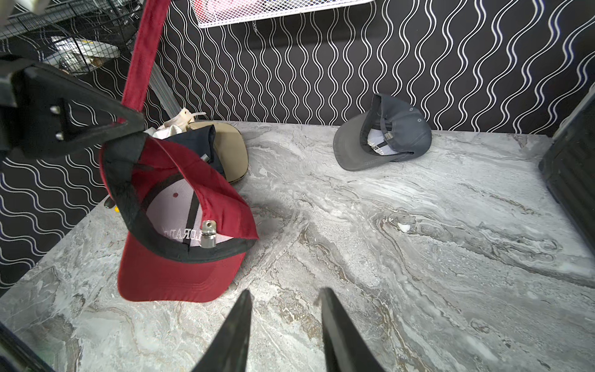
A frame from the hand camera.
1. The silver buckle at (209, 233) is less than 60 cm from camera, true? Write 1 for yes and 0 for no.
1
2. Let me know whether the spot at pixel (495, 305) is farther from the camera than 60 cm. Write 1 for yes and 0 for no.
0
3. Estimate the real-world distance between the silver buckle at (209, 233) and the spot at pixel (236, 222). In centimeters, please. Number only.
4.1
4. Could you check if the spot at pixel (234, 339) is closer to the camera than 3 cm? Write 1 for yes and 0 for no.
0
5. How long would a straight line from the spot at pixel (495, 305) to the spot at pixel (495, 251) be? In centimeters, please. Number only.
8.7
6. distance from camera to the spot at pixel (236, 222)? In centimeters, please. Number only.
31.5
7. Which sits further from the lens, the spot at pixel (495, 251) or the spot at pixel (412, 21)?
spot at pixel (412, 21)
